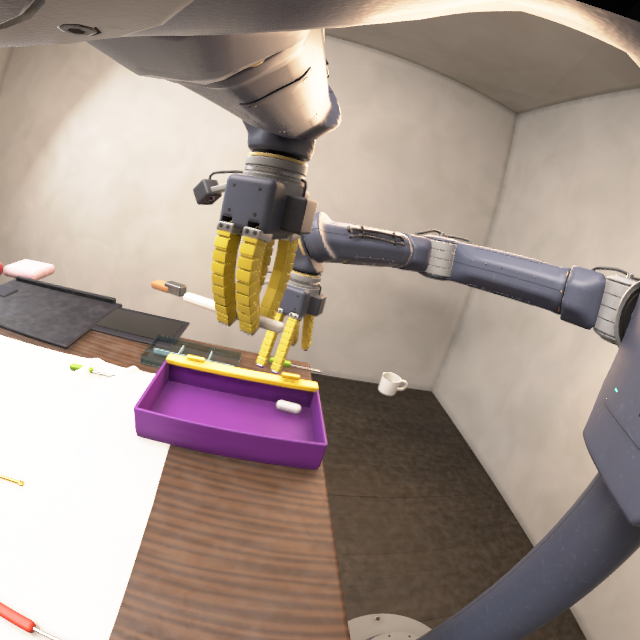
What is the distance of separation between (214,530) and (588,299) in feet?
2.593

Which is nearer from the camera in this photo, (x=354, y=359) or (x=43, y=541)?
(x=43, y=541)

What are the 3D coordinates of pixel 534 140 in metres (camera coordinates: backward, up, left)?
(-1.822, 1.350, -1.613)

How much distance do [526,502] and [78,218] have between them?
366.8 centimetres

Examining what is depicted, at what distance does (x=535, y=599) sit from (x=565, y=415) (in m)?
1.425

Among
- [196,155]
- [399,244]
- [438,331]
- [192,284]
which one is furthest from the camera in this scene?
[438,331]

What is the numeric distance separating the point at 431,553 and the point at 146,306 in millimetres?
2502

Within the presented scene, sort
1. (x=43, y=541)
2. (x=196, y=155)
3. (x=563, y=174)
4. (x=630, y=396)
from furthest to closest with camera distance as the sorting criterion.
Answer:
(x=196, y=155) > (x=563, y=174) > (x=43, y=541) > (x=630, y=396)

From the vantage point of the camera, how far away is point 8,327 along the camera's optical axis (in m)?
0.754

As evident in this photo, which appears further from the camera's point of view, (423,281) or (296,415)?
(423,281)

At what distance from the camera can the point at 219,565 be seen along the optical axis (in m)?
0.409

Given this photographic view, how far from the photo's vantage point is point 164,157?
1949 millimetres

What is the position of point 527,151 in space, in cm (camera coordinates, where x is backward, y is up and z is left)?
(-190.9, 128.8, -158.6)

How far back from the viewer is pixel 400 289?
246.3 centimetres

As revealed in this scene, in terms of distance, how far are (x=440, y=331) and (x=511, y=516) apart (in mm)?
1589

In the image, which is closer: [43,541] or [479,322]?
[43,541]

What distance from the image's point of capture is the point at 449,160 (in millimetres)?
2135

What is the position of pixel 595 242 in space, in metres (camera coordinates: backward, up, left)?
(-1.308, 0.426, -1.514)

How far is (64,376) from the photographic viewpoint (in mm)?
686

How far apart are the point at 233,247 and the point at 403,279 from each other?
226.9cm

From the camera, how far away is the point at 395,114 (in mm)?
1990

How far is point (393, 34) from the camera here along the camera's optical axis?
1.520 m

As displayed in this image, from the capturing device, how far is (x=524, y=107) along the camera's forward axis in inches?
72.20
